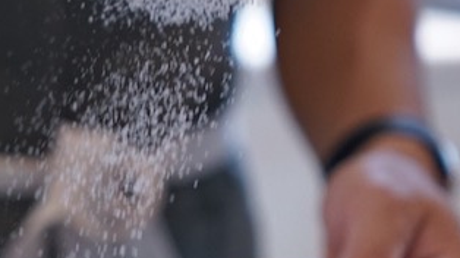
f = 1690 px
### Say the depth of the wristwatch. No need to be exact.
41 in

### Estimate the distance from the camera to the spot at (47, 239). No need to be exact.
41 in

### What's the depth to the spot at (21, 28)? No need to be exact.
42 in

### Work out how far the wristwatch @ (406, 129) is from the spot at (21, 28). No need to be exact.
10 in

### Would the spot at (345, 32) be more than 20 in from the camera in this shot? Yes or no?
yes

